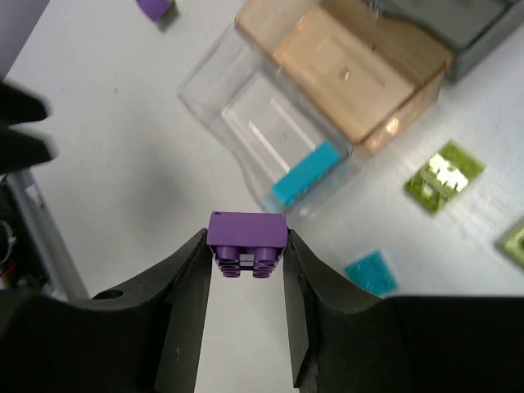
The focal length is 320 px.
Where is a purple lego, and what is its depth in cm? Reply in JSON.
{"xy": [244, 241], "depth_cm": 12.6}
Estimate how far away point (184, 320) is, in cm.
9.1
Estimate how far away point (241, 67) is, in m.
0.322
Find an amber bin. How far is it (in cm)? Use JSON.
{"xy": [372, 70], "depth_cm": 28.2}
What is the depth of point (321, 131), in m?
0.300
